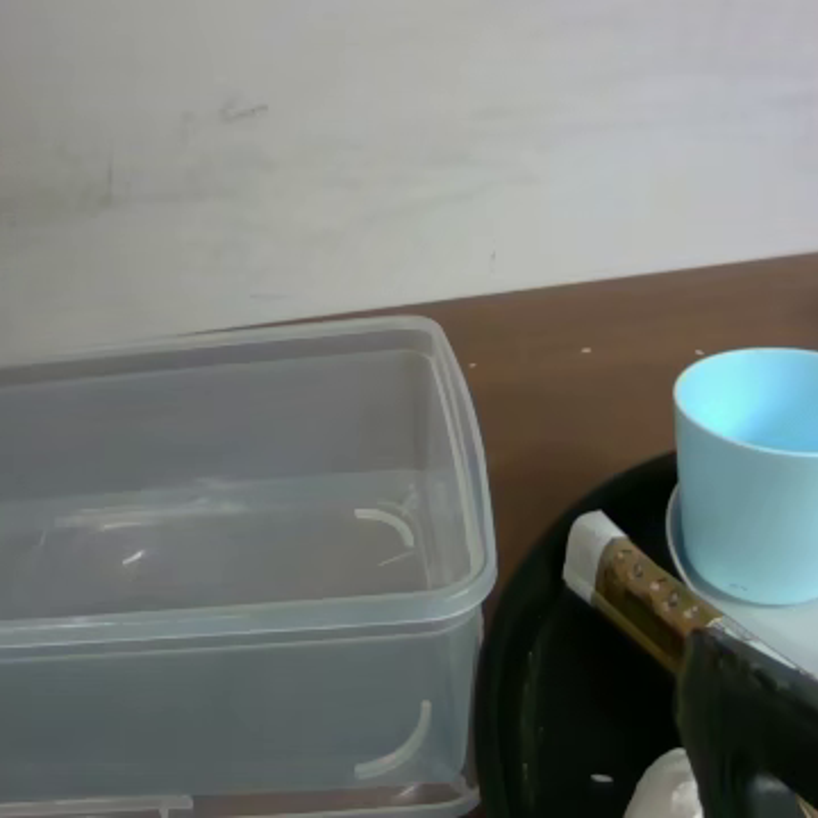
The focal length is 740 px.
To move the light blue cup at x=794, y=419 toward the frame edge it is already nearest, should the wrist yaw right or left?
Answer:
left
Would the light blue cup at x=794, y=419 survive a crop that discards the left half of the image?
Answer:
yes
